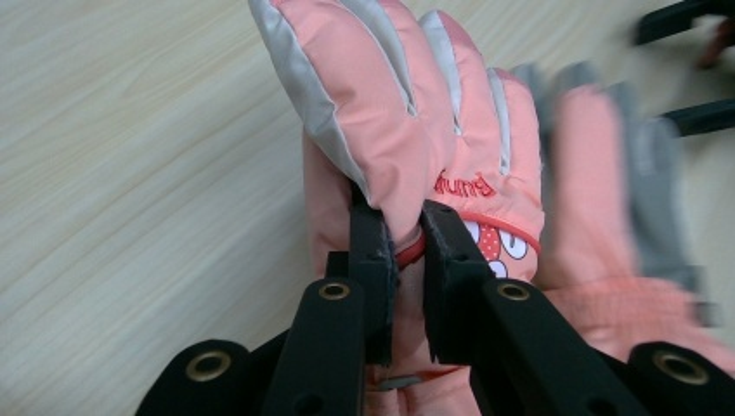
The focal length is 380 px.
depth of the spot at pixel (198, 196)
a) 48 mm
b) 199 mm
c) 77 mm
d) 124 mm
b
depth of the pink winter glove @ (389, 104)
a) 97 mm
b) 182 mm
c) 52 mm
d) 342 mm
a
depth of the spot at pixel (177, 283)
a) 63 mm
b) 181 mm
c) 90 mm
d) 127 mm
b
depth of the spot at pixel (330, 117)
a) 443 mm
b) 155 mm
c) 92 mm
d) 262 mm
c
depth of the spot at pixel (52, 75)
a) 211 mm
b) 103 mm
a
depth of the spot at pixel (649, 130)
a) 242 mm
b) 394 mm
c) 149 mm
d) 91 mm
a
